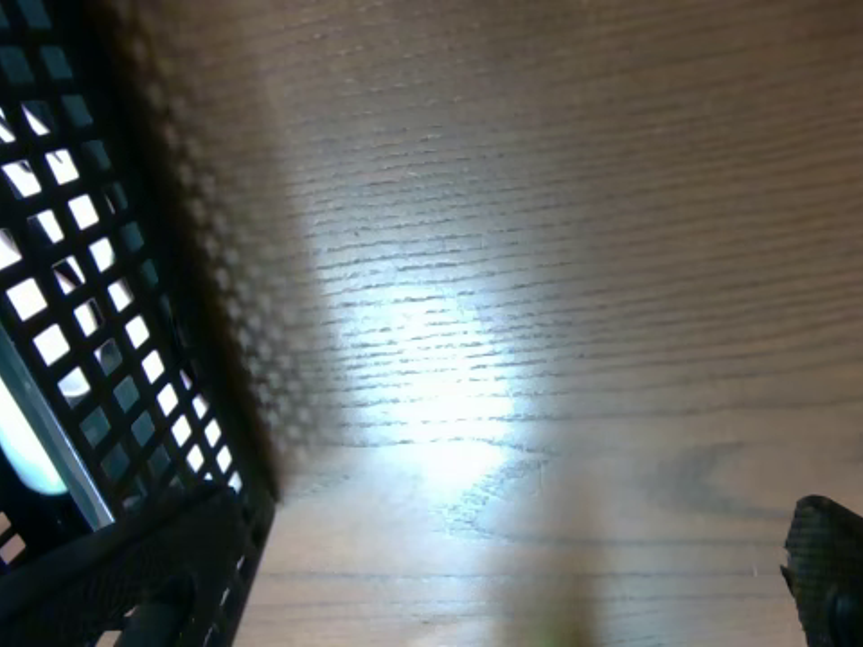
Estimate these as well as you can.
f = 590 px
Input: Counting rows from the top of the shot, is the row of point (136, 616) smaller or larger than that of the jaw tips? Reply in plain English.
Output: The row number is larger for point (136, 616).
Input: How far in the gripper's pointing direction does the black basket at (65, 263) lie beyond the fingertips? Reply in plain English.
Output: 0.071m along the approach axis.
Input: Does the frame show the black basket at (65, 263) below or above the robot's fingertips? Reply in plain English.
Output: In the frame, the black basket at (65, 263) is above the robot's fingertips.
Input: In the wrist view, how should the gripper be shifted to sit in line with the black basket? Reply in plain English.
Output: 0.116m to the left and 0.022m up, then it's aligned.
